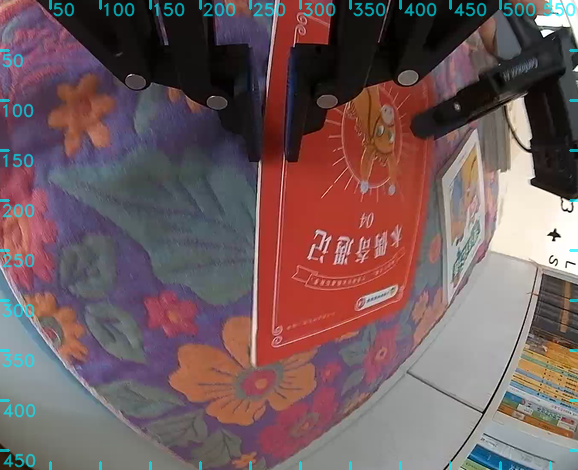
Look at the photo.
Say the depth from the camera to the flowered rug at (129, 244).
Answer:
9.8 centimetres.
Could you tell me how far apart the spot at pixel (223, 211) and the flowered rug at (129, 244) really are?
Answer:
4.7 centimetres.
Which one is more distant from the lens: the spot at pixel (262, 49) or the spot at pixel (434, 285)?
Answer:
The spot at pixel (434, 285).
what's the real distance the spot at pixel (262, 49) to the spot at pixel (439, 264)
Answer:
31.5 centimetres.
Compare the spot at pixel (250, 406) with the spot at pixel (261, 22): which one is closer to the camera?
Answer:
The spot at pixel (261, 22).
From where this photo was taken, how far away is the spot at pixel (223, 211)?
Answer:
12.1 centimetres.
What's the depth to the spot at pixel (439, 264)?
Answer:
30.1 centimetres.
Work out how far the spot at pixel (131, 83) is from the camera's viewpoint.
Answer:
5.7 centimetres.
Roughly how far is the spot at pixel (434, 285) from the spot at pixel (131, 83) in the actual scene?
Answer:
36.5 centimetres.
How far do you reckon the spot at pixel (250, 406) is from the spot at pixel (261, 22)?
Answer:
24.9 centimetres.
